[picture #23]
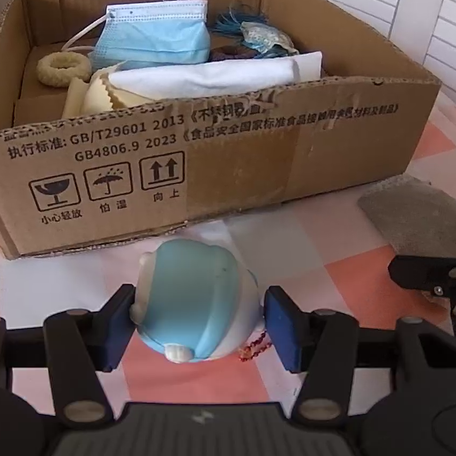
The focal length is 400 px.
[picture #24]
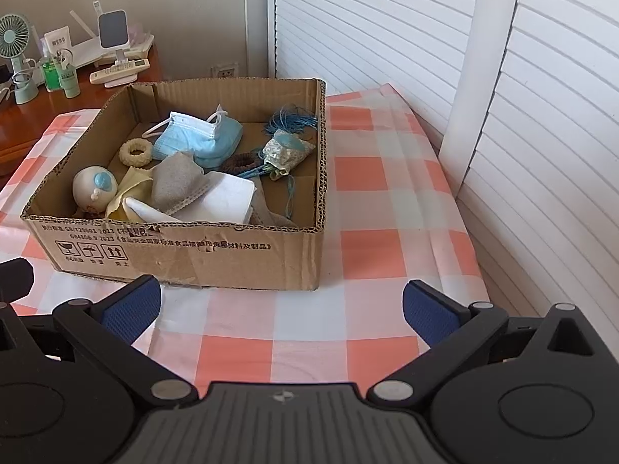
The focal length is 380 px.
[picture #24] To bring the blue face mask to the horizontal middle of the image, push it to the right.
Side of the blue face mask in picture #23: left.
